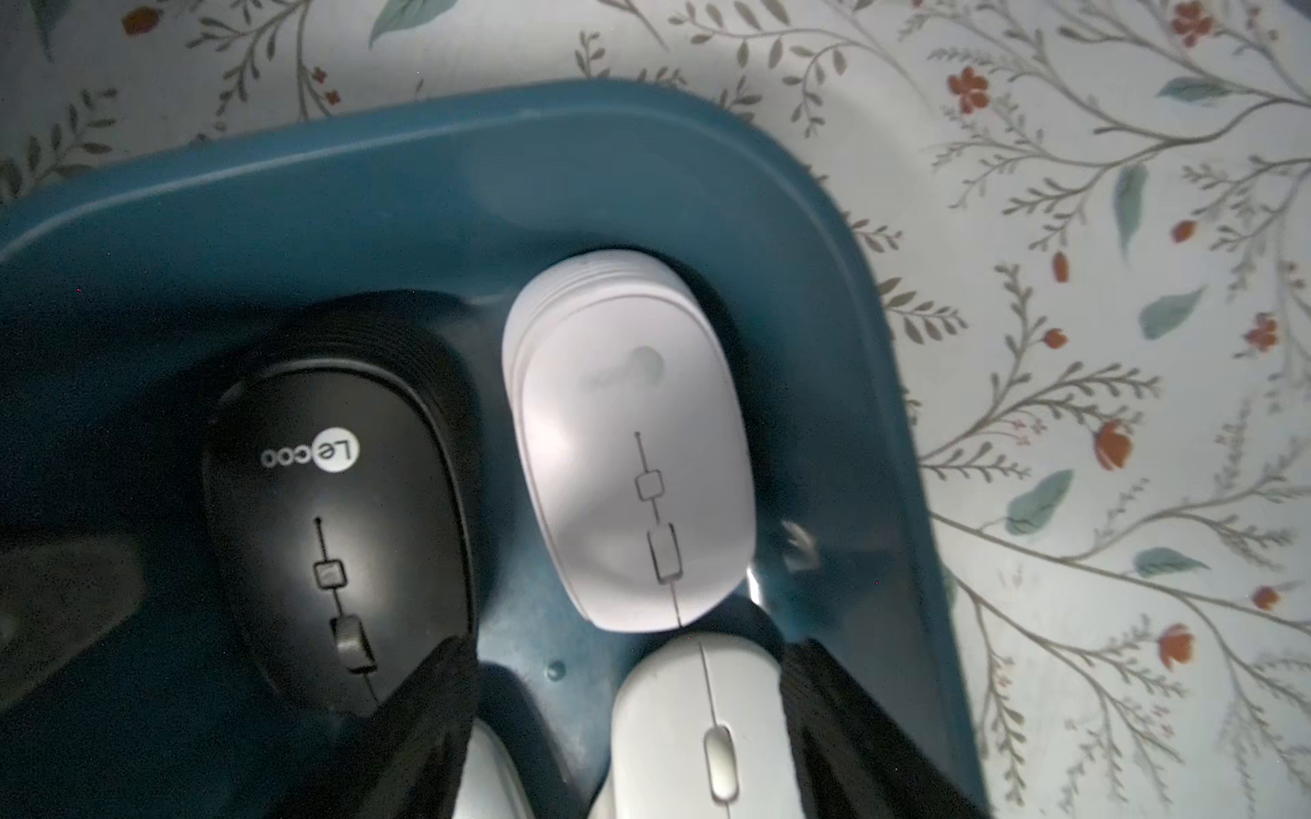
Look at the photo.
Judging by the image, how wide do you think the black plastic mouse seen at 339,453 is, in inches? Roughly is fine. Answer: 2 inches.
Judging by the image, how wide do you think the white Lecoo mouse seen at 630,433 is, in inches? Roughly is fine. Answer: 2 inches.
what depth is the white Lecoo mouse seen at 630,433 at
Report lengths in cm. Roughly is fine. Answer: 11 centimeters.
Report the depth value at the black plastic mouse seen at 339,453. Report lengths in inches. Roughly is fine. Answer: 4 inches.
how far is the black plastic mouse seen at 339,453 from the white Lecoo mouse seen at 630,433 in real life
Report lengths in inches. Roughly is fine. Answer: 3 inches.
